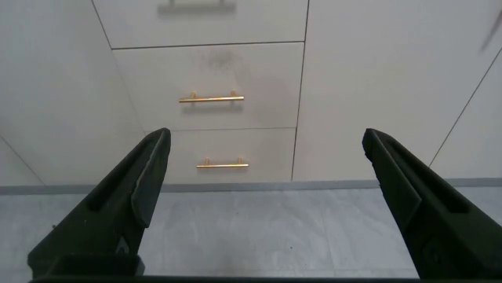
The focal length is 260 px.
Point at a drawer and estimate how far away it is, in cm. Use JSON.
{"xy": [255, 70], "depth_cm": 57.9}
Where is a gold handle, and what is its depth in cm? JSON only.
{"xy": [238, 165], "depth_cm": 77.3}
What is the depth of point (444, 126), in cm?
70.6
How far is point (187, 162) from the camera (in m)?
0.79
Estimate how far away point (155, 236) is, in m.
0.83
